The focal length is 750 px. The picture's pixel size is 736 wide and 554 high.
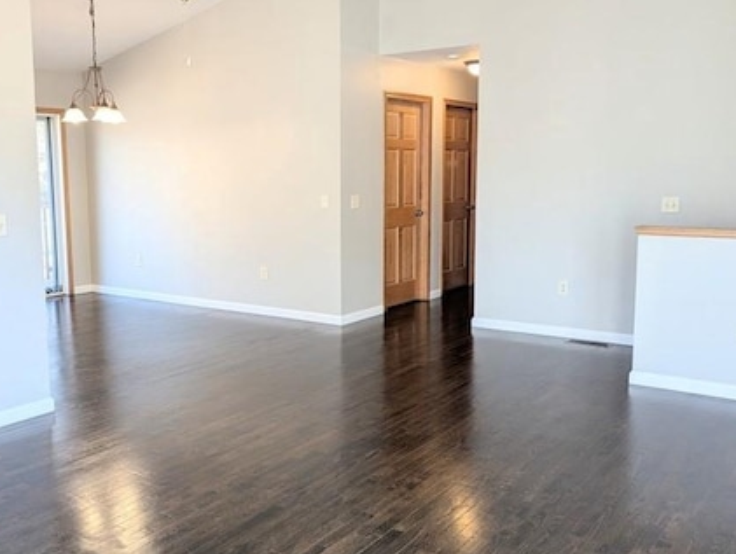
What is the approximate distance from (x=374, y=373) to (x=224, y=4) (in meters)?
4.02

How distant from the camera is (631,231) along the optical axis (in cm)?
593

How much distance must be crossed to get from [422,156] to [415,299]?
152 cm

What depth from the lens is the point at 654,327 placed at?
4895mm

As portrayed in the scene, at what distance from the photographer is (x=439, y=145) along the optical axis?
317 inches

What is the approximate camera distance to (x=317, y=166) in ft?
22.1

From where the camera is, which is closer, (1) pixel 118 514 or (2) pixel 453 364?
(1) pixel 118 514

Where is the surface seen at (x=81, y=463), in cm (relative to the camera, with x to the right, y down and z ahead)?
(-138, 90, 356)

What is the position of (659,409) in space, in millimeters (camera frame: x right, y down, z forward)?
(1694, 773, 4439)

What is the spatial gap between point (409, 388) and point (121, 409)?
1.79m

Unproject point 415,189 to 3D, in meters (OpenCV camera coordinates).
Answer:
(0.49, -0.92, 7.95)

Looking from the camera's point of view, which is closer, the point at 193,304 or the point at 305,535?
the point at 305,535

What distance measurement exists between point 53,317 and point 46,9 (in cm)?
287

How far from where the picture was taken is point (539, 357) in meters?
5.67

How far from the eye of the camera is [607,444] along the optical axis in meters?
3.86

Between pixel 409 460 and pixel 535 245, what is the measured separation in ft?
10.6

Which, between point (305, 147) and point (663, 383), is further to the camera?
point (305, 147)

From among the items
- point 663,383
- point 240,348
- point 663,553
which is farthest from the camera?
point 240,348

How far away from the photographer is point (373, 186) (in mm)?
7092

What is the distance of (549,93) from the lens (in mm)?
6179

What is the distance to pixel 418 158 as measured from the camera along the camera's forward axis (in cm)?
791

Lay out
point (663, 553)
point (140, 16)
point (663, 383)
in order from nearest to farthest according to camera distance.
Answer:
point (663, 553) → point (663, 383) → point (140, 16)

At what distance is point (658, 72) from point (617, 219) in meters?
1.13
